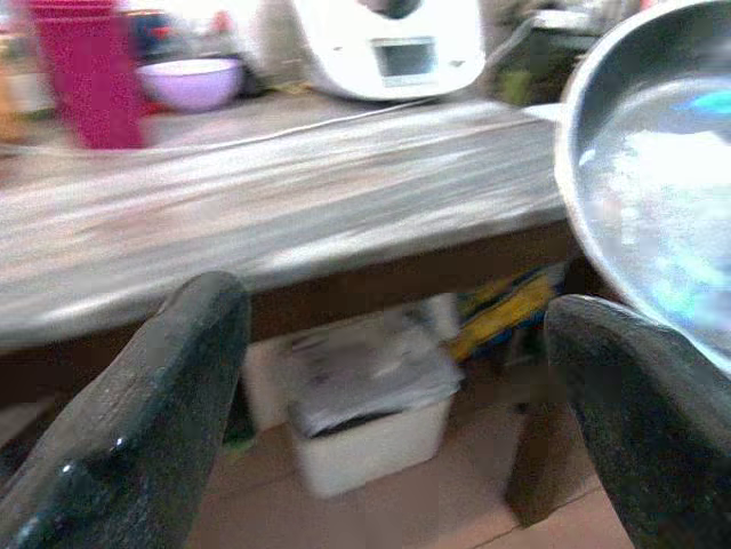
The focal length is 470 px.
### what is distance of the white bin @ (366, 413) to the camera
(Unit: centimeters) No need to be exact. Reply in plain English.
Relative to the camera, the white bin @ (366, 413) sits at a depth of 82 centimeters.

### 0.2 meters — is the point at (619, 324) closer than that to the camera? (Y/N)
Y

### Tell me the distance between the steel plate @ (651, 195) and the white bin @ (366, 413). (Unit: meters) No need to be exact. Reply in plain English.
The 3D distance between the steel plate @ (651, 195) and the white bin @ (366, 413) comes to 0.70 meters.

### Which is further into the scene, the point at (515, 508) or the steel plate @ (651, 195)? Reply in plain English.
Of the point at (515, 508) and the steel plate @ (651, 195), the more remote from the camera is the point at (515, 508).

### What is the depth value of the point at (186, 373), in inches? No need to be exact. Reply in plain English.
The point at (186, 373) has a depth from the camera of 3 inches.

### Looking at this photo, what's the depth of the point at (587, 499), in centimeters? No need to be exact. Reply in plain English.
Looking through the camera, the point at (587, 499) is about 92 centimeters away.

